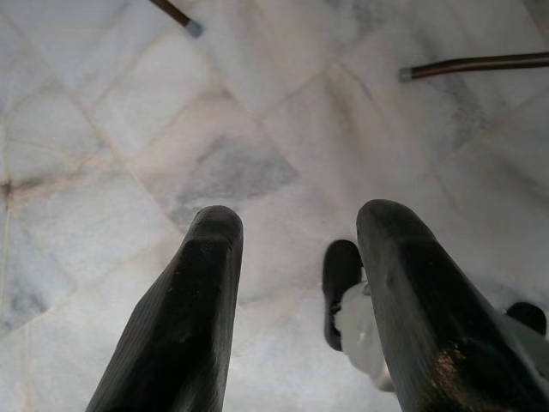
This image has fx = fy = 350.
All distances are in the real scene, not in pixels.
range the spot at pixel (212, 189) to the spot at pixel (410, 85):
0.431 metres
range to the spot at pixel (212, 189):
0.675 metres
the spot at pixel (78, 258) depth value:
0.685 metres
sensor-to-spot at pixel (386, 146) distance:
0.662 metres
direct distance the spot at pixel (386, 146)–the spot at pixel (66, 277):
0.675 metres
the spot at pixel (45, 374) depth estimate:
0.676 metres
